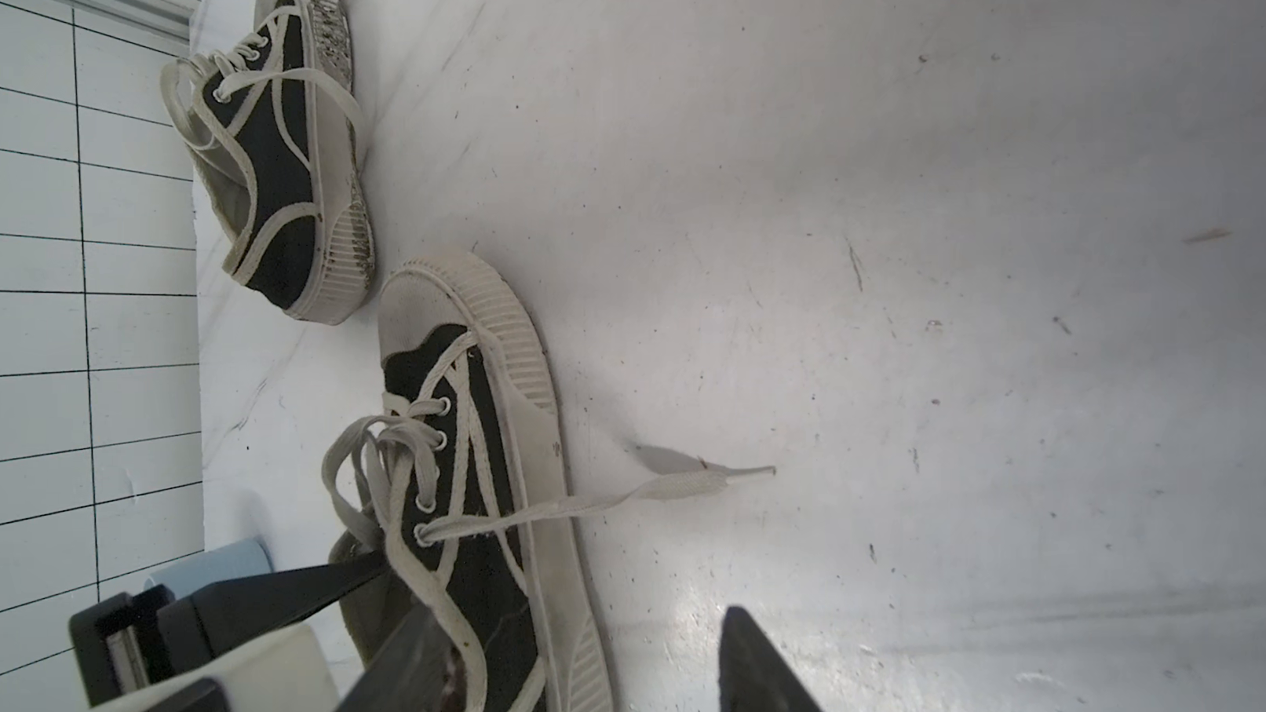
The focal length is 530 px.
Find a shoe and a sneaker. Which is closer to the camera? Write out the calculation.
Shoe: at (470, 511), depth ≈ 22.1 cm
Sneaker: at (266, 115), depth ≈ 32.5 cm
Depths: 22.1 < 32.5
Answer: shoe
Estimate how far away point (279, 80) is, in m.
0.330
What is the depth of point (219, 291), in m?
0.574
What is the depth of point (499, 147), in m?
0.279
